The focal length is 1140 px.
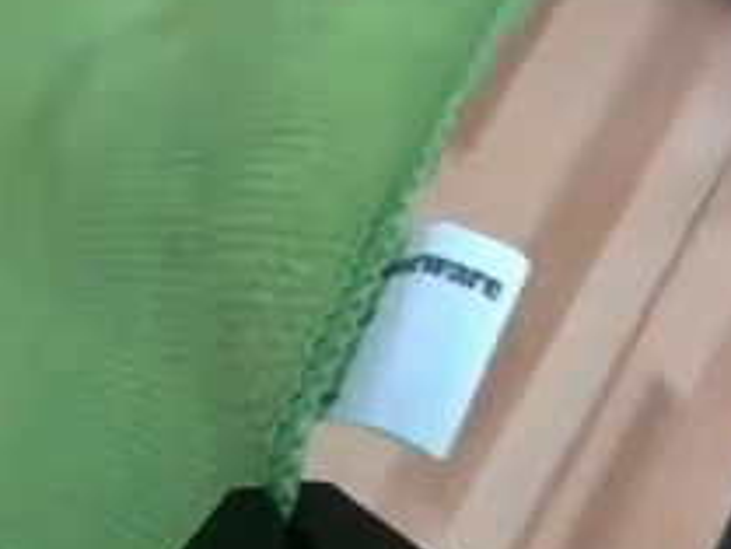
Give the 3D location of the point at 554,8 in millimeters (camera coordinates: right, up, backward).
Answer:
(95, 139, -628)

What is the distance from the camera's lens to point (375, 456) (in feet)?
1.71

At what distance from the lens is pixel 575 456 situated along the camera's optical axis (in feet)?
1.90

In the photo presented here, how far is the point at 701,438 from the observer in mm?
625

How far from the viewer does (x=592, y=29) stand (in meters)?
0.64

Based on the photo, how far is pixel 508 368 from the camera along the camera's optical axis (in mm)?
568

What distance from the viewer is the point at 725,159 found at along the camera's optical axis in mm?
673

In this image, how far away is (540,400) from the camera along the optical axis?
0.57 metres

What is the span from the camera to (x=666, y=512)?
605 mm

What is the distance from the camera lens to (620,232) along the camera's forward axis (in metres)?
0.62
